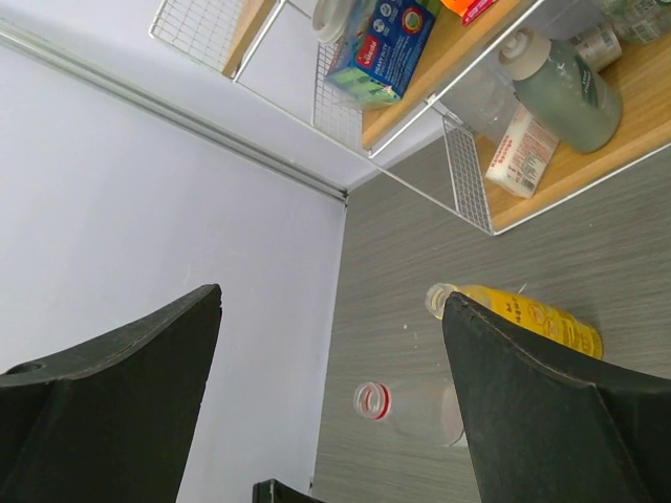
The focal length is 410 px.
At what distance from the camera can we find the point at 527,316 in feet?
1.19

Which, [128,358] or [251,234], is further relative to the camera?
[251,234]

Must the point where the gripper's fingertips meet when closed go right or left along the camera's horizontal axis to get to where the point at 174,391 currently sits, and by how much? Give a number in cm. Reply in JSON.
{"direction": "left", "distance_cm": 4.1}

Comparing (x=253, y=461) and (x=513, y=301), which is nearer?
(x=513, y=301)

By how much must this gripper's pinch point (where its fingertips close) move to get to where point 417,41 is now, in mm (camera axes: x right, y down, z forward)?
(85, -232, 266)

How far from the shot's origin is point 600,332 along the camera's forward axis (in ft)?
1.41

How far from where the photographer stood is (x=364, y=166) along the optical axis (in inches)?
36.70

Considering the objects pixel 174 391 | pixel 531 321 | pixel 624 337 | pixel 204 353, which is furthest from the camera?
pixel 624 337

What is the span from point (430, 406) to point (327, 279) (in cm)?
60.1

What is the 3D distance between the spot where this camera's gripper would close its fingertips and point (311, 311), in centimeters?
77.1

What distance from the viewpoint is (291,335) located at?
866 millimetres

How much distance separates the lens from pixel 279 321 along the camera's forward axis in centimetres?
85.9

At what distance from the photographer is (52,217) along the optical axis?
0.67 m

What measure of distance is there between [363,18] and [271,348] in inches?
24.64

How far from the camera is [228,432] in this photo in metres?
0.74

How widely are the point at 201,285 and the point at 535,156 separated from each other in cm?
60.5

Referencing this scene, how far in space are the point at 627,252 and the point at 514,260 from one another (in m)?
0.13

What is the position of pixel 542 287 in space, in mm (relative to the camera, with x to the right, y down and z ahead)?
(251, 45, 498)

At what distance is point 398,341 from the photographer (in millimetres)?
675

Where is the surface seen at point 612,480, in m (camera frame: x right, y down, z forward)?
(0.042, 0.035, 0.061)

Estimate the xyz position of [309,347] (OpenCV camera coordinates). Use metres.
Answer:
(-0.059, 0.207, 0.883)

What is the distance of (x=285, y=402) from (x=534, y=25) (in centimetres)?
75.3

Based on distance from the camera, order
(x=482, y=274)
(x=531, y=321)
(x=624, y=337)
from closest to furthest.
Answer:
(x=531, y=321), (x=624, y=337), (x=482, y=274)

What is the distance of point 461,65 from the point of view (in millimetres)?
372

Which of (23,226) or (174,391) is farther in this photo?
(23,226)

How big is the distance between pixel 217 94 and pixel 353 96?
0.45m

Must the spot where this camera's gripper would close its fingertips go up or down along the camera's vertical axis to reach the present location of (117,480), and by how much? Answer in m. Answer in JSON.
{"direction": "down", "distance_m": 0.029}
